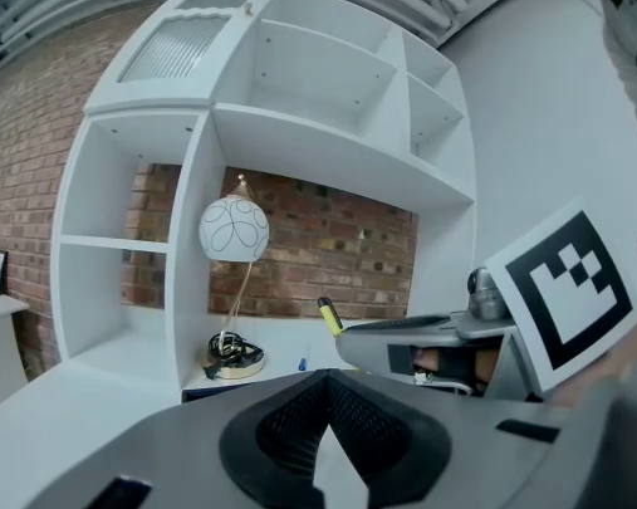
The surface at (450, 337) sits 79 millimeters from the camera.
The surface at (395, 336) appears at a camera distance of 106 millimeters.
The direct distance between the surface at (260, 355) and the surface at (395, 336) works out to 355 millimeters.
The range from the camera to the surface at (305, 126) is 324 millimeters.
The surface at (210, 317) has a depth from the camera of 466 millimeters.
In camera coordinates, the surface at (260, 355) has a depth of 368 millimeters.
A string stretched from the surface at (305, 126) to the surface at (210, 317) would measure 512 millimeters.
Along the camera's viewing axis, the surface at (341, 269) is 664 millimeters out.
